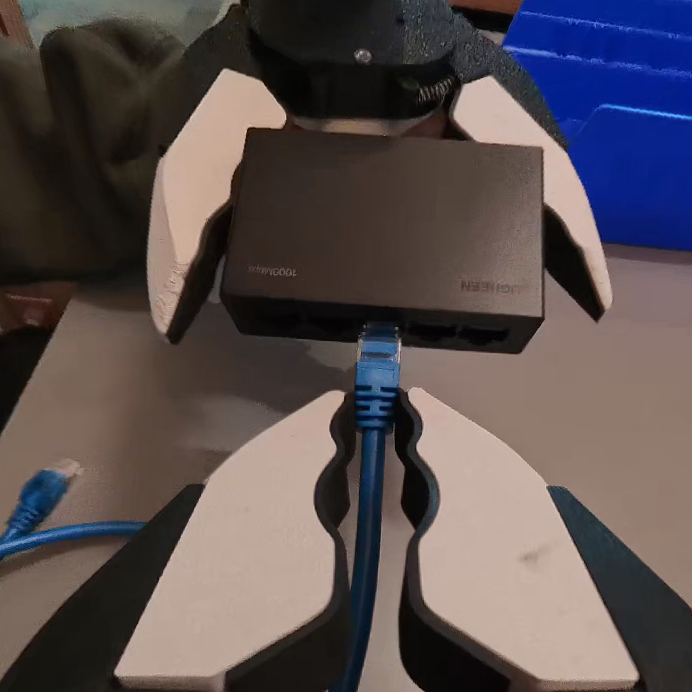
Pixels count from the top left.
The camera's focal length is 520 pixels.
What's the depth to the switch located at x=383, y=222?
Answer: That's 14.4 cm.
depth from camera for the surface at x=275, y=132
Answer: Around 15.7 cm.
Okay, the surface at x=165, y=668 versus the surface at x=486, y=364: which one's closer to the camera?
Answer: The closer one is the surface at x=165, y=668.
